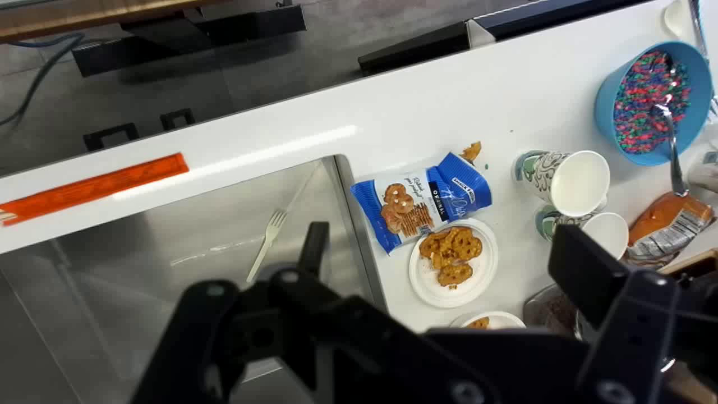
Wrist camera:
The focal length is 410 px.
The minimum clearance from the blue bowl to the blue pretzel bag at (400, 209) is 0.22 m.
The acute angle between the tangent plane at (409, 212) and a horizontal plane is 23°.
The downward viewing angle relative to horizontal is 70°.
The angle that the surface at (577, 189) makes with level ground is 3°.
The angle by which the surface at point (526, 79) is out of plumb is 90°.
